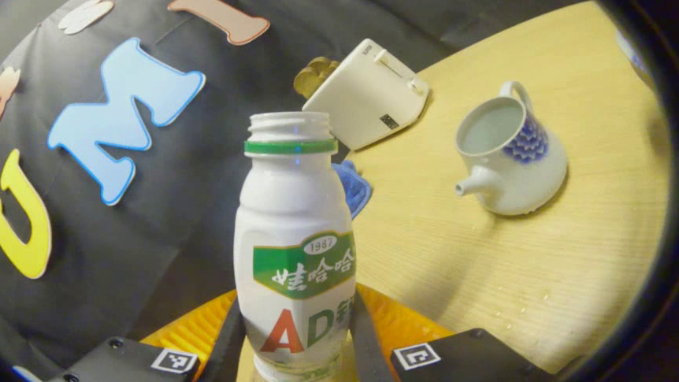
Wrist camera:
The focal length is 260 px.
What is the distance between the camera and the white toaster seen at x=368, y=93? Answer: 390 mm or so.
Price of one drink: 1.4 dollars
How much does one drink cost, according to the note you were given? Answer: 1.4 dollars
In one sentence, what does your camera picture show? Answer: It shows a white drink bottle between gripper jaws, with a toaster and a white-and-blue pot on a wooden table and colourful letters on a dark background.
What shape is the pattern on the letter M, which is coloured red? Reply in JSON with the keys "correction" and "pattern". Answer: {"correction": "The letter M is light blue, not red.", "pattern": "none visible, it looks plain"}
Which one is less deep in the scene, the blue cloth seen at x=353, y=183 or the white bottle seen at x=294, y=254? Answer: It's the white bottle.
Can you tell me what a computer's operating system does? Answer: It manages the computer's hardware and lets other programs run on it.
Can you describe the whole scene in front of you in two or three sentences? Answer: A white bottle with a green, red and white label is between the jaws of my gripper, above a light wooden table. A white toaster, something blue that looks like cloth, and a white pot with a blue pattern are on the table. To the left is a dark surface with large colourful letters on it.
